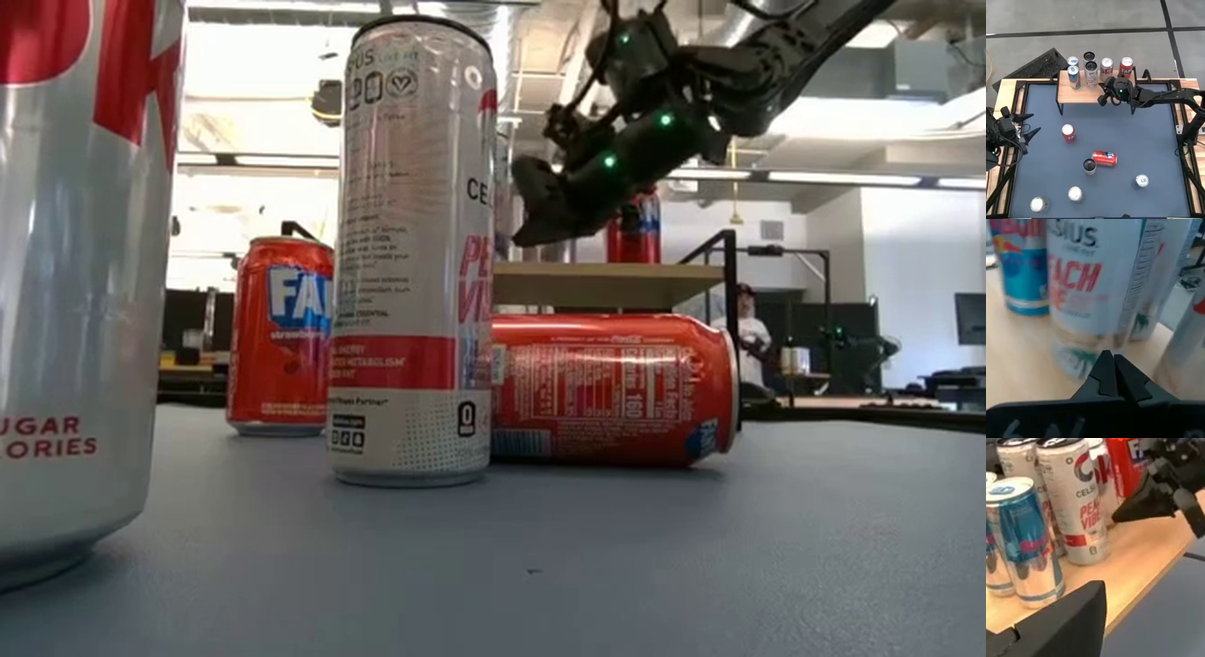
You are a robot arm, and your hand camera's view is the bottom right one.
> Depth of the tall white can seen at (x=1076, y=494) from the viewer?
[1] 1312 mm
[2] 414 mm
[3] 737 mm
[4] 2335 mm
2
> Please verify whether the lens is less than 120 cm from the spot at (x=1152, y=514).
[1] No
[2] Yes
2
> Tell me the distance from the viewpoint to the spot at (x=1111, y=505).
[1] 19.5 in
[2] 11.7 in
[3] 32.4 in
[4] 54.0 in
1
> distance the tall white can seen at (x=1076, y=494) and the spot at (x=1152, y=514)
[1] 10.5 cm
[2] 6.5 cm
1
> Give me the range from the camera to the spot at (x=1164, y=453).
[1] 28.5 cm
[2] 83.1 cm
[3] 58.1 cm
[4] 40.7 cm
4
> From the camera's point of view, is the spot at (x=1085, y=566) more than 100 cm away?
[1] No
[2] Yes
1
